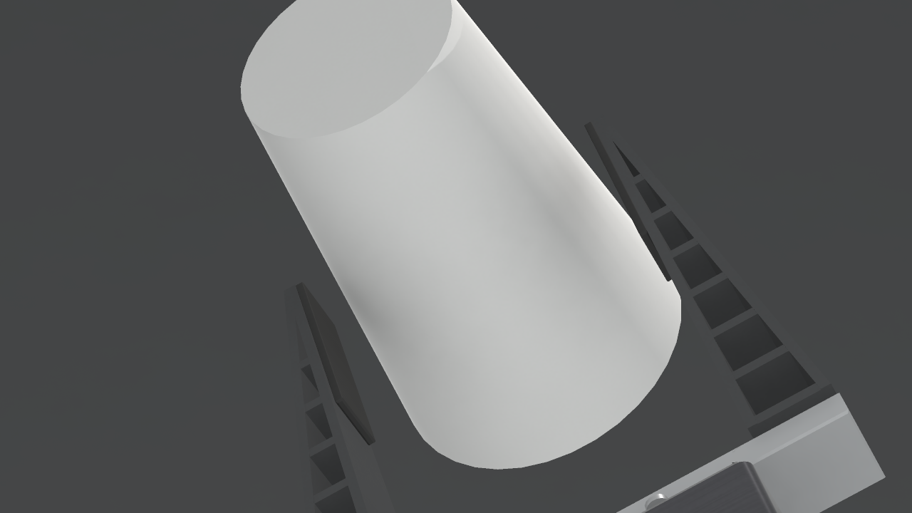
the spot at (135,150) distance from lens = 2.3 m
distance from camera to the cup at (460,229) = 0.6 m
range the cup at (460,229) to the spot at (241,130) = 1.7 m
